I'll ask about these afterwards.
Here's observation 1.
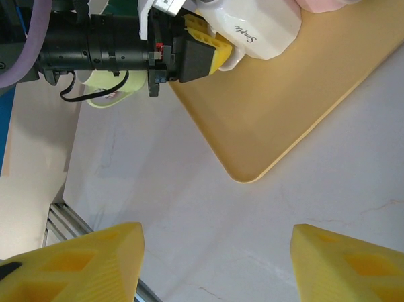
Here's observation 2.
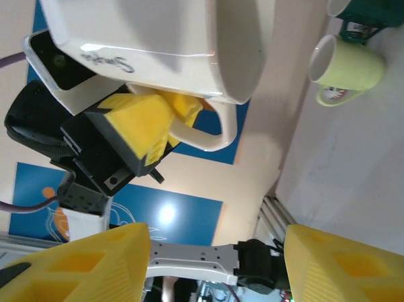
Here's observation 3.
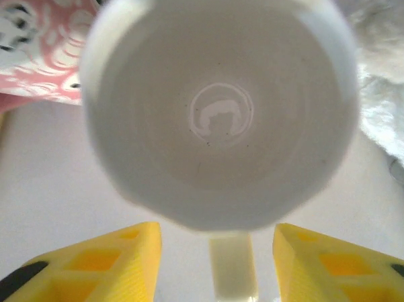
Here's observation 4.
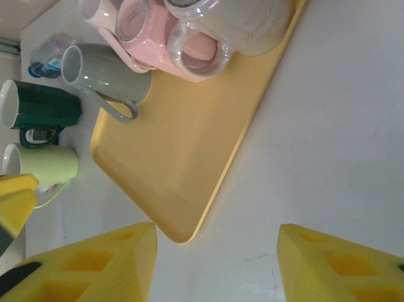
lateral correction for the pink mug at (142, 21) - Left
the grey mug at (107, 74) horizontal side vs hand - Left
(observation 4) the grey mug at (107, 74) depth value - 13.7 in
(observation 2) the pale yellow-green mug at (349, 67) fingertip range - 16.7 in
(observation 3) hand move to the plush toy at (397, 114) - Right 3.7 in, up 0.9 in, forward 2.4 in
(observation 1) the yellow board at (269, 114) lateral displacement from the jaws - Right 2.5 in
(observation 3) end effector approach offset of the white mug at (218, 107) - 2.4 in
